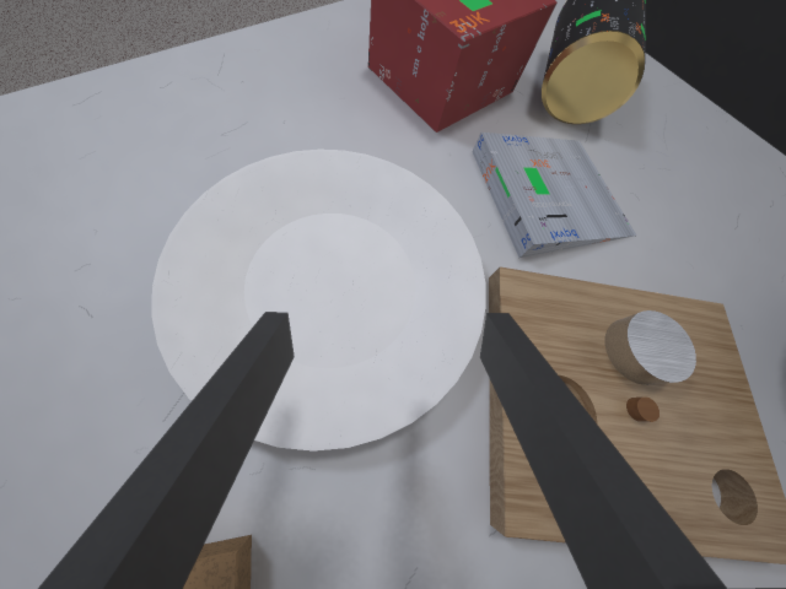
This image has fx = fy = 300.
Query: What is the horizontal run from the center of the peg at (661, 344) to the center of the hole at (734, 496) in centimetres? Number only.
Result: 9
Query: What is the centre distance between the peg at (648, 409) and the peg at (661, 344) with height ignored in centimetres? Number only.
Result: 4
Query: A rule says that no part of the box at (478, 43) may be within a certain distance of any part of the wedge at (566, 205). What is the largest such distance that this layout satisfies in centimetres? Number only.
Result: 3
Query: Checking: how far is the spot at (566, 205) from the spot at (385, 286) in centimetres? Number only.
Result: 16
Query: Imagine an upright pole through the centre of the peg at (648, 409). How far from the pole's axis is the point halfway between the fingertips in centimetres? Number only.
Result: 16
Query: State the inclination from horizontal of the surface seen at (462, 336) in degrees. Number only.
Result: 26
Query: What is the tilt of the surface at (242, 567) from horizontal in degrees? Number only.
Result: 89
